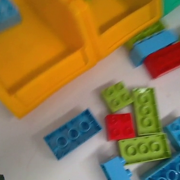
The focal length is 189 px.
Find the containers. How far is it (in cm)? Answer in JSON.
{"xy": [51, 88], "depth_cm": 21.6}
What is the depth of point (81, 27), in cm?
20.2
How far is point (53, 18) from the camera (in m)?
0.237
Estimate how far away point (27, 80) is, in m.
0.246
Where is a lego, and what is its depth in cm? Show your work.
Position in the image: (145, 112)
Edge pixels: (141, 87), (149, 133)
Apparent size = sqrt((149 - 141)^2 + (133 - 87)^2) = 47 px
True size ≈ 6.3 cm
Depth = focal length * true size / apparent size = 189 * 6.3 / 47 = 25.3 cm
